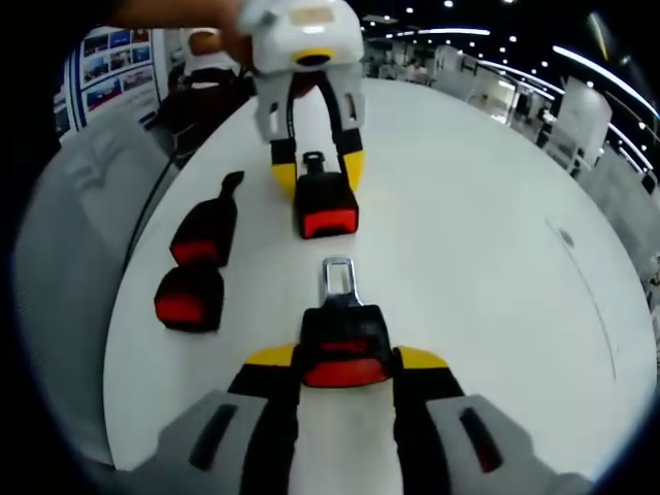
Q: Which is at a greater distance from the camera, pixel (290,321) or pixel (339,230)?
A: pixel (339,230)
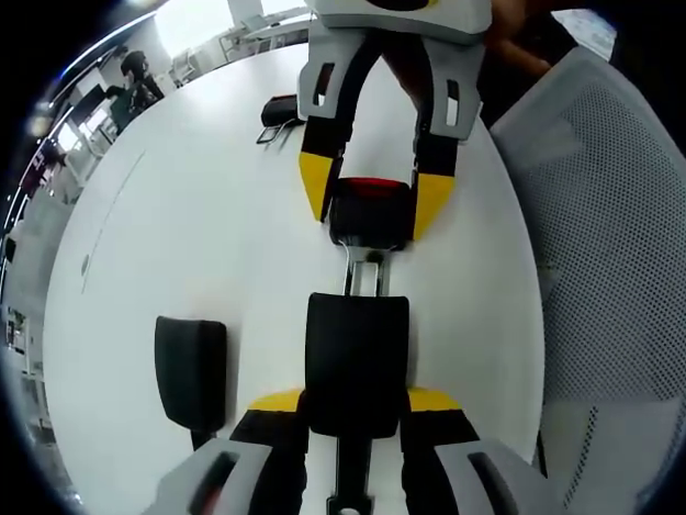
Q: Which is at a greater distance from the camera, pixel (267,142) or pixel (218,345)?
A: pixel (267,142)
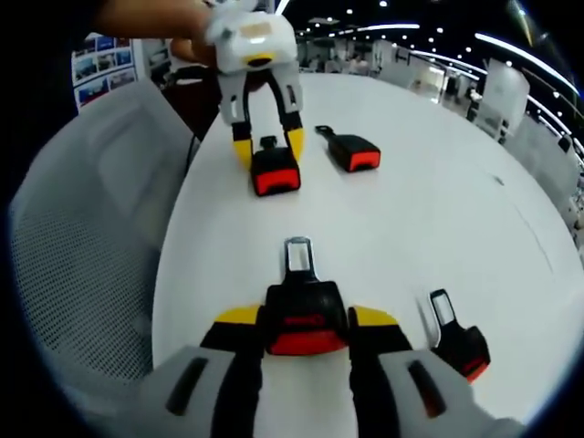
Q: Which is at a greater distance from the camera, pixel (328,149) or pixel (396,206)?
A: pixel (328,149)
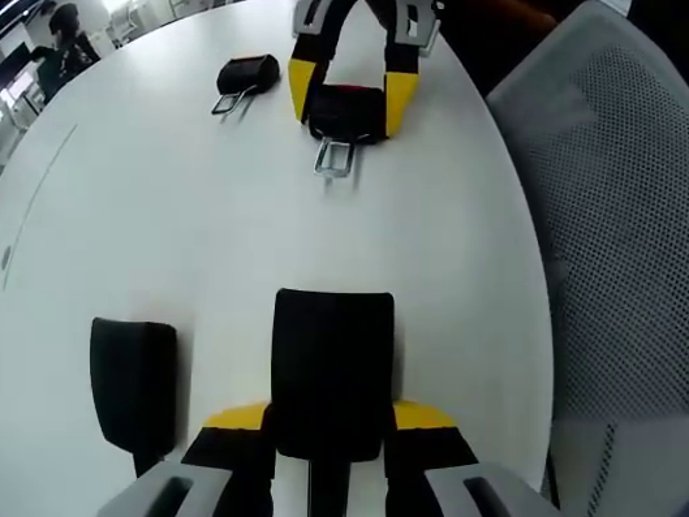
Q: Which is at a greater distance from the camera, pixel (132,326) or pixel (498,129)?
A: pixel (498,129)
